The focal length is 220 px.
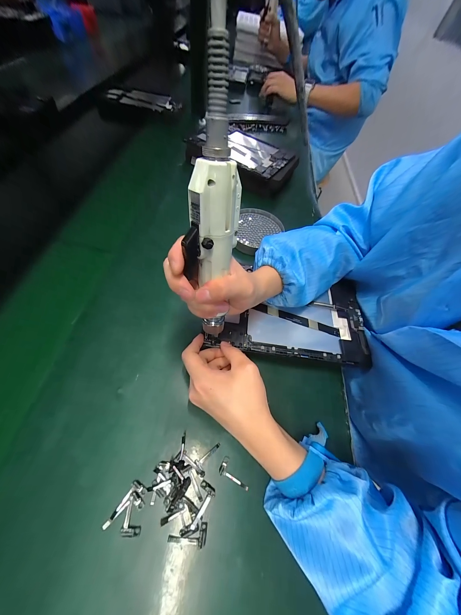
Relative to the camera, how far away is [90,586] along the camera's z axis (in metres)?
0.191

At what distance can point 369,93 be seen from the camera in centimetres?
76.0

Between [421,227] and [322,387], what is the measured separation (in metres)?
0.233

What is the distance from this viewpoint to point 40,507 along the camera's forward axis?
0.687ft

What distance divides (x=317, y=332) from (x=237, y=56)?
1.502 m

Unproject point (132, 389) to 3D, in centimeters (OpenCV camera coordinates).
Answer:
(-12.4, 10.4, 27.3)

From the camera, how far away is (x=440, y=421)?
0.189 m

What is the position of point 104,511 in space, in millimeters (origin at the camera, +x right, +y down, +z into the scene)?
(-125, 201, 214)

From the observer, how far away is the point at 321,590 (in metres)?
0.177

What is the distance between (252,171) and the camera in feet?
1.556

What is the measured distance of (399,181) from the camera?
0.887ft

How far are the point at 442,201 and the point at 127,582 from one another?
470 mm

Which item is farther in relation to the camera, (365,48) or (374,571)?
(365,48)

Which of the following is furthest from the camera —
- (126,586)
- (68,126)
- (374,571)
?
(68,126)

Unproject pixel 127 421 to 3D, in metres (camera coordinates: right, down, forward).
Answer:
(-0.121, 0.134, 0.255)

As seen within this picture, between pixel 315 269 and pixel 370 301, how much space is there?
0.115m

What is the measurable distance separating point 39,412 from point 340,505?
1.031 ft

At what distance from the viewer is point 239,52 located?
1.069 m

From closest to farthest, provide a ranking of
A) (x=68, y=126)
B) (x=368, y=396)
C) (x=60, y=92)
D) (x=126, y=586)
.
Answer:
(x=126, y=586)
(x=368, y=396)
(x=68, y=126)
(x=60, y=92)

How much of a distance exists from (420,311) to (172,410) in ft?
0.975

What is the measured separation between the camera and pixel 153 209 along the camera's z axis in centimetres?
43.9

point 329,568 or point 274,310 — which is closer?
point 329,568

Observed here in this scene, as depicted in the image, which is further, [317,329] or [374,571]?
[317,329]
